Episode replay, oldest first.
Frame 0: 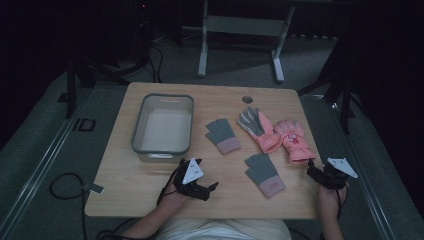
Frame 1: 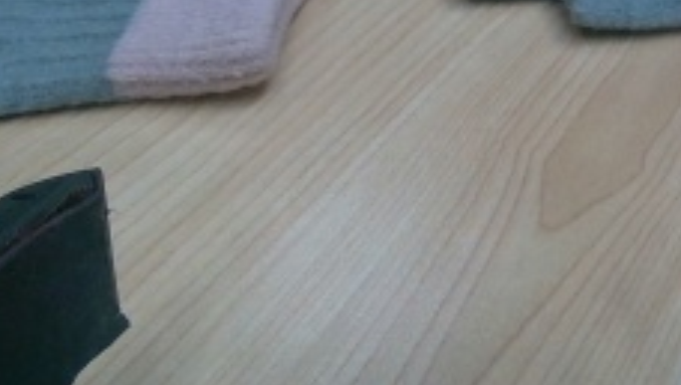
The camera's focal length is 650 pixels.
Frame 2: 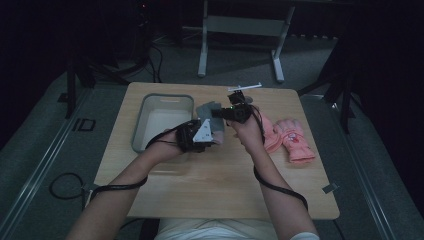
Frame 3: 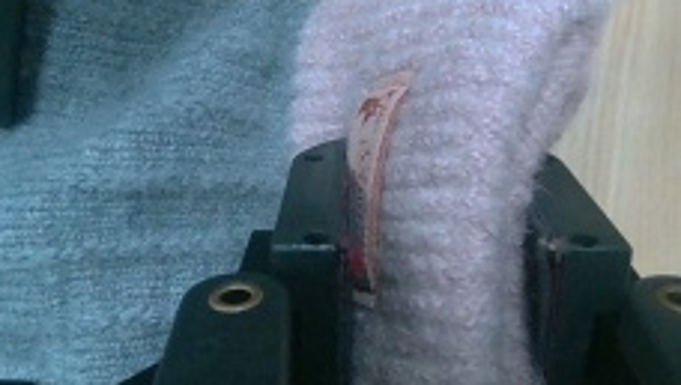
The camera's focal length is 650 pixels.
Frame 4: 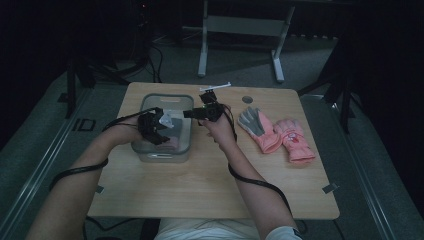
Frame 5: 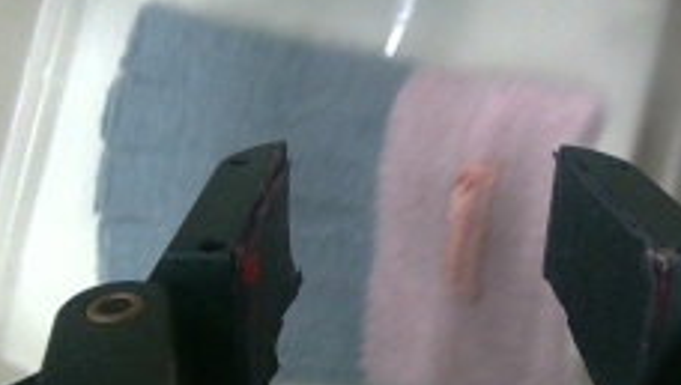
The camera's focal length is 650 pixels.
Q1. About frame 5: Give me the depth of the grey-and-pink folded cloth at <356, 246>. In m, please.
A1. 0.182 m, roughly.

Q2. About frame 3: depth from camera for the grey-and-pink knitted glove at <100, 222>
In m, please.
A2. The camera is 0.118 m from the grey-and-pink knitted glove at <100, 222>.

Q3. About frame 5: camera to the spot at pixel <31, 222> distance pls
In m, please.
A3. It's 0.247 m away.

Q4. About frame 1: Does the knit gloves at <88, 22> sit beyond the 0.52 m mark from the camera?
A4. No

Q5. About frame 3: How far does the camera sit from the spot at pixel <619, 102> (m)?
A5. I'd say 0.246 m.

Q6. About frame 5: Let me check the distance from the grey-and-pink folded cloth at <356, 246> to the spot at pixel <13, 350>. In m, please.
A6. It's about 0.149 m.

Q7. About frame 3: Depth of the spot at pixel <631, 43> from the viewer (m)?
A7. 0.254 m or so.

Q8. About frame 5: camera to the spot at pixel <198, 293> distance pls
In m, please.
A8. The depth is 0.077 m.

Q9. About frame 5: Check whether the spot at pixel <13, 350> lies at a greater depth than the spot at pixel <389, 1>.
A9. Yes

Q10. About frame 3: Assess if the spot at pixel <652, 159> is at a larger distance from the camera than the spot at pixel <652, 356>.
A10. Yes

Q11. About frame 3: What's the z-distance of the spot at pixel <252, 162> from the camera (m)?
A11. The depth is 0.121 m.

